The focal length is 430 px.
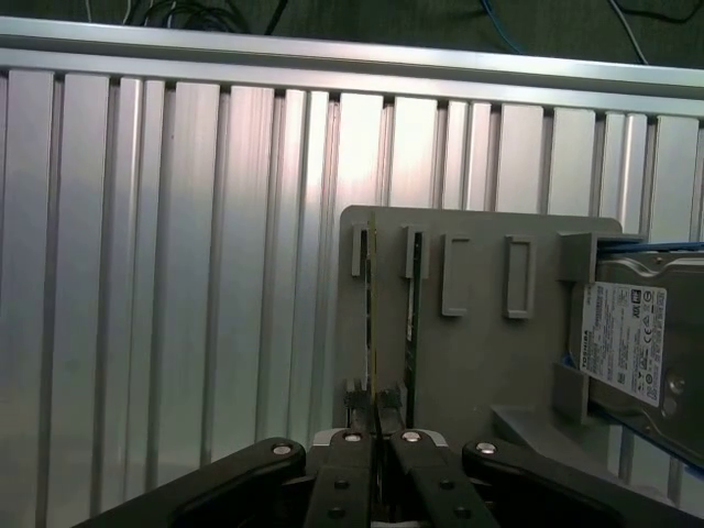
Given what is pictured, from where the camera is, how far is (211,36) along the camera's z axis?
12.31 inches

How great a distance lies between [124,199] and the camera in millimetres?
314

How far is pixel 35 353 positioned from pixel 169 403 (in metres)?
0.105

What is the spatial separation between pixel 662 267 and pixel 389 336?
0.168 m

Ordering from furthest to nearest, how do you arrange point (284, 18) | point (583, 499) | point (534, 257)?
point (284, 18) → point (534, 257) → point (583, 499)

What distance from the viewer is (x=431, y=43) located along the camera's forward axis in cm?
113.6

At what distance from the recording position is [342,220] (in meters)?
0.315

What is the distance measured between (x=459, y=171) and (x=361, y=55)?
0.365 feet

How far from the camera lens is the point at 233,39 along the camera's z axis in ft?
1.028

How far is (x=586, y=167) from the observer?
322 millimetres

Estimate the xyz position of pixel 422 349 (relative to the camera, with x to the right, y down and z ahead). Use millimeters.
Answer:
(52, 57, 312)

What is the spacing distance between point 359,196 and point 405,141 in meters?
0.053

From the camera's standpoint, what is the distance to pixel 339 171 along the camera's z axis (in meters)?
0.317

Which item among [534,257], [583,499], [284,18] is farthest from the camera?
[284,18]

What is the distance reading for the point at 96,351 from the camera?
0.314 metres

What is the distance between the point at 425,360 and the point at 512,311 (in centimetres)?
7.1

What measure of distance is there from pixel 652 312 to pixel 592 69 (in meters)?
0.195

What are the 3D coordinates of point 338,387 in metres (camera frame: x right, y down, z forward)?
(-0.009, 0.084, 0.309)

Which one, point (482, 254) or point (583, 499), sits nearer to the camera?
point (583, 499)

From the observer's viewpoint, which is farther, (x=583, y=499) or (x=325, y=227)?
(x=325, y=227)

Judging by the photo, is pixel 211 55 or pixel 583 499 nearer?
pixel 583 499

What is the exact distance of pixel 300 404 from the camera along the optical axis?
0.318m

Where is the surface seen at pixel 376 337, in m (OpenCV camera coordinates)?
(0.018, 0.048, 0.310)
